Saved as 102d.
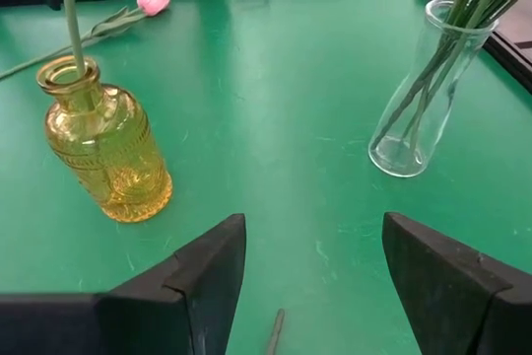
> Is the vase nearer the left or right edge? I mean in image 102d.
right
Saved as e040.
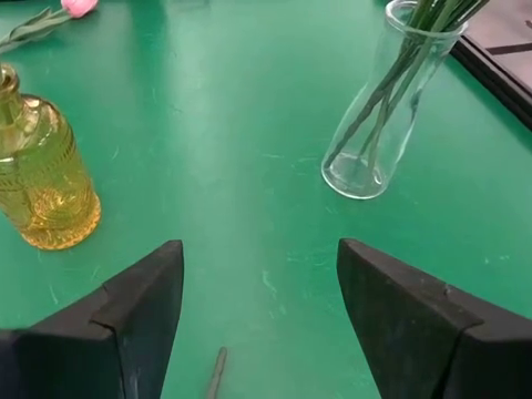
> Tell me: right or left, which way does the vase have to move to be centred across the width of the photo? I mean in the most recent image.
left
